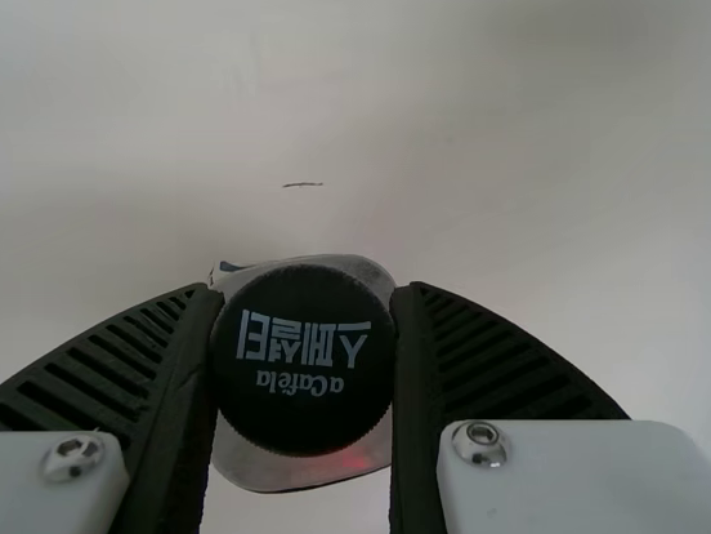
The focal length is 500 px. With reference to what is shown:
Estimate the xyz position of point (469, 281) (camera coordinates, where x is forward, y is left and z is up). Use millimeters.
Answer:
(304, -68, -9)

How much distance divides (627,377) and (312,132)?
24.2cm

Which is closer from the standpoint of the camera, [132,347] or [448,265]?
[132,347]

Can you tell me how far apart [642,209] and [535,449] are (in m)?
0.31

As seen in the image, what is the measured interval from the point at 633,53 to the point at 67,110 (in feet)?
1.24

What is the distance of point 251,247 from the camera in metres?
0.29

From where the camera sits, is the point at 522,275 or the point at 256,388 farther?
the point at 522,275

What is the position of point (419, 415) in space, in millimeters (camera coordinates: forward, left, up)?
(83, -10, -24)

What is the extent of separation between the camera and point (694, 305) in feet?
1.05

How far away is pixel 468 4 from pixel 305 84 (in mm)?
131

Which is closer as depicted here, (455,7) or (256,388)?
(256,388)

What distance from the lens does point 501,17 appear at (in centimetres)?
34.6

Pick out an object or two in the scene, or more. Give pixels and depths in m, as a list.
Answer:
- coffee bottle (305,361): 0.104 m

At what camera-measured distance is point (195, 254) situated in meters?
0.29

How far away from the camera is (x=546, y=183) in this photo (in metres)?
0.32

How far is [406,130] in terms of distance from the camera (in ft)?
1.05

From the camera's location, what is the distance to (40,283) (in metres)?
0.27

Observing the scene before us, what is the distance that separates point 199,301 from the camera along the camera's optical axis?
0.12 meters
